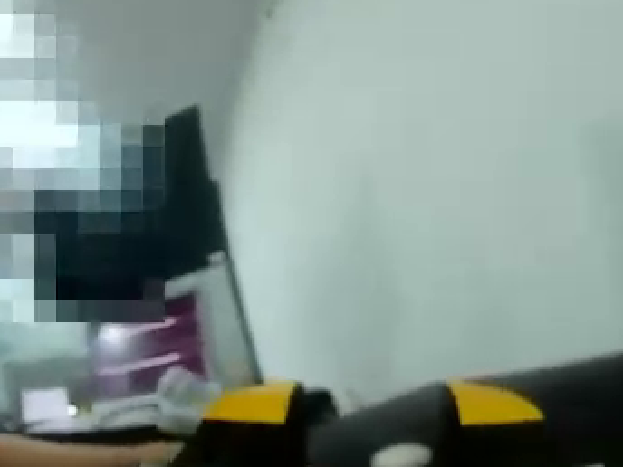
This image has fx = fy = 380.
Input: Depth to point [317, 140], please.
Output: 1.125 m.
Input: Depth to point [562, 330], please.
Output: 0.475 m.
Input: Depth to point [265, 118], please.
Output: 1.509 m.
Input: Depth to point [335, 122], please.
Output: 1.005 m.
